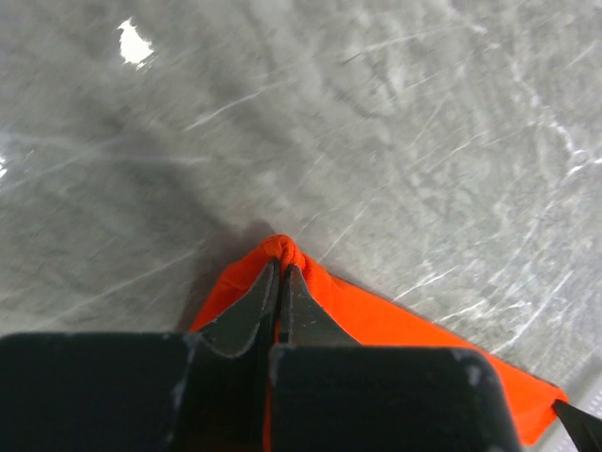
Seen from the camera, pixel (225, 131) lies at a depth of 143mm.
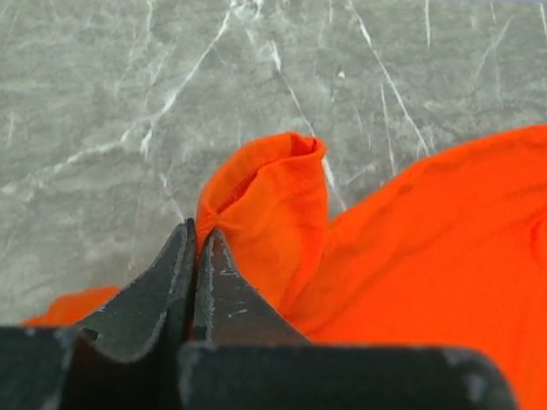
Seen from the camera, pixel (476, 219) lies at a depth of 432mm.
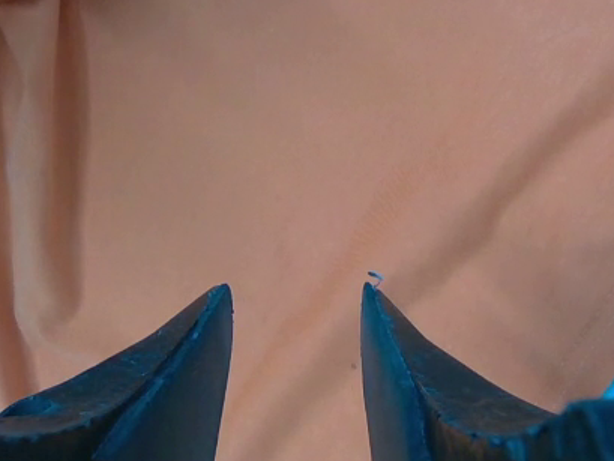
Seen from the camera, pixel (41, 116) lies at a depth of 291mm.
